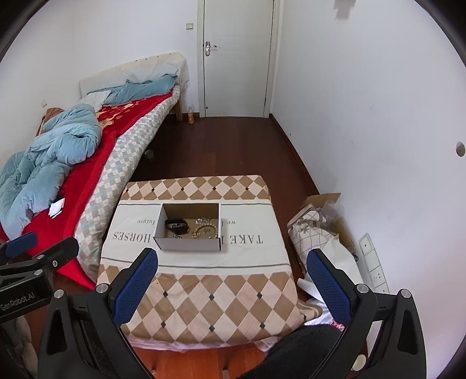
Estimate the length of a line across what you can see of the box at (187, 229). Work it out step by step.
True size ≈ 14.1 cm
Opposite edges: (187, 251), (188, 203)
Apparent size = sqrt((188 - 187)^2 + (251 - 203)^2) = 48 px
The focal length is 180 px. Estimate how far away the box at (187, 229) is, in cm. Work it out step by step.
Distance = focal length * true size / apparent size = 180 * 14.1 / 48 = 52.9 cm
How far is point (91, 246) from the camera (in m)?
0.475
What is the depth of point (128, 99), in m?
1.485
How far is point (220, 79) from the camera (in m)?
1.858
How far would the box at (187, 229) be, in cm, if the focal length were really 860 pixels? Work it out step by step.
Distance = focal length * true size / apparent size = 860 * 14.1 / 48 = 252.6 cm
